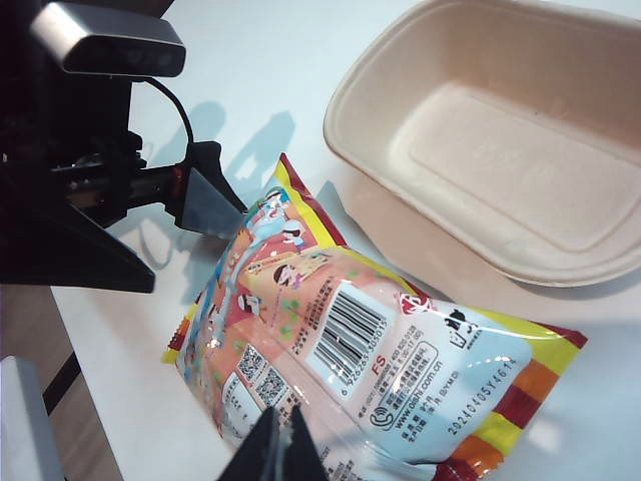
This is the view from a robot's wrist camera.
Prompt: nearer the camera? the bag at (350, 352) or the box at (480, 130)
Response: The bag

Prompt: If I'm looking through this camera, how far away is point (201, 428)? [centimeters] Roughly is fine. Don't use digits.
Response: Twenty-seven centimetres

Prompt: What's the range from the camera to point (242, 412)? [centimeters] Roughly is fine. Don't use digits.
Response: Eighteen centimetres

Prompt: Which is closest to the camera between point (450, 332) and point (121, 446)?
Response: Point (450, 332)

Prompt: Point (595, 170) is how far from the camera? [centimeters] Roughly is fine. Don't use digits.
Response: Twenty-one centimetres

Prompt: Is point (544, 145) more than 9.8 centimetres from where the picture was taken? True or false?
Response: True

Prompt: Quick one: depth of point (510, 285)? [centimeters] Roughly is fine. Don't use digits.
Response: Twenty-one centimetres

